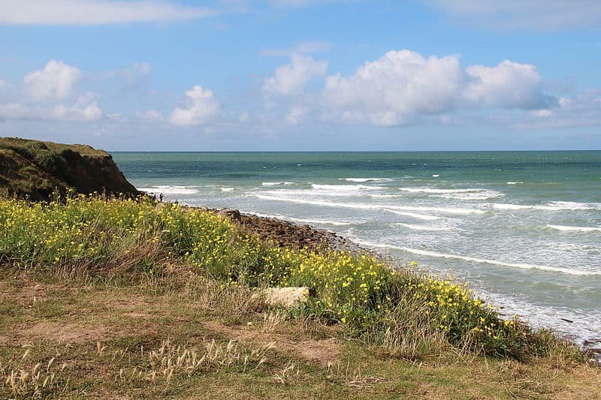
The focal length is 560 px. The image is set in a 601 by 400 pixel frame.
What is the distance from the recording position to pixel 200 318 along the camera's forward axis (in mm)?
8078

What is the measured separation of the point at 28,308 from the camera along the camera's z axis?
7977mm

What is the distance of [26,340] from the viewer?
22.2 ft

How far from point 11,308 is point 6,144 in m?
16.1

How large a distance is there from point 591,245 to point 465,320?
586 inches

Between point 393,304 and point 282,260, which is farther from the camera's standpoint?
point 282,260

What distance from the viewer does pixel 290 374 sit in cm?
626

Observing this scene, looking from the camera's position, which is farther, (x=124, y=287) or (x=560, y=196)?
(x=560, y=196)

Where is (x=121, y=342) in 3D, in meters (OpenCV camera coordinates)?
(-2.18, 1.73, 6.84)

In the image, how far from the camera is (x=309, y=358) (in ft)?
22.5

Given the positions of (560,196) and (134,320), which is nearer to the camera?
(134,320)

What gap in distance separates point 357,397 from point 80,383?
2.82 meters

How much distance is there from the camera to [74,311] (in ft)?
26.2

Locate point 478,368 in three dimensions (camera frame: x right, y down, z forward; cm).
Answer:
(221, 209, 699)

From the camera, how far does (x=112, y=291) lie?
9.10 m

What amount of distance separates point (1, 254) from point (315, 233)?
14.4 m

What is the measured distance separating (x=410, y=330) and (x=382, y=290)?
1193 millimetres

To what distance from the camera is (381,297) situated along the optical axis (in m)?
8.77

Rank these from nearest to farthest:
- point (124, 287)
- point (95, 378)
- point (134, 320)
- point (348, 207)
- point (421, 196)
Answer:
point (95, 378) → point (134, 320) → point (124, 287) → point (348, 207) → point (421, 196)

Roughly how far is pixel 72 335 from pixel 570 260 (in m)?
15.6

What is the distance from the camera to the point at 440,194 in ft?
144

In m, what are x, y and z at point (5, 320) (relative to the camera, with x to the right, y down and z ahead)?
(-3.88, 1.59, 7.41)

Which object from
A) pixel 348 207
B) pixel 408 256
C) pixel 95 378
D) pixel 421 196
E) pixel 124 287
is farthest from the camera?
pixel 421 196
